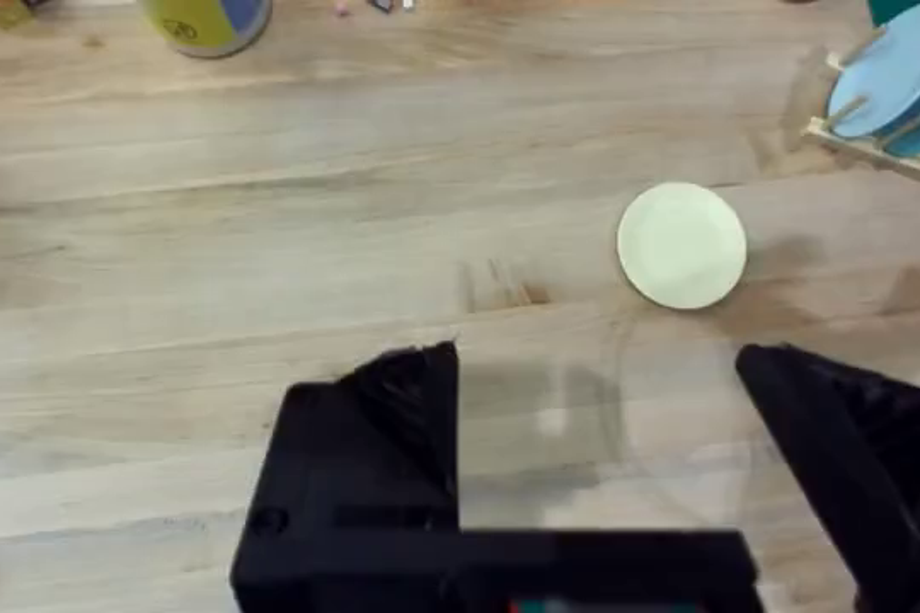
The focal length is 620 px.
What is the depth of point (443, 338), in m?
0.535
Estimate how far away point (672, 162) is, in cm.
56.8
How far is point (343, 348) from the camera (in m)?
0.530
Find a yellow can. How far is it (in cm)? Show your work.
Position in the image: (203, 26)
Endpoints: (157, 29), (264, 29)
Size in pixels = 264 − 157 = 107 px
Physical size ≈ 8.9 cm
Distance = focal length × physical size / size in pixels = 620 × 8.9 / 107 = 51.6 cm
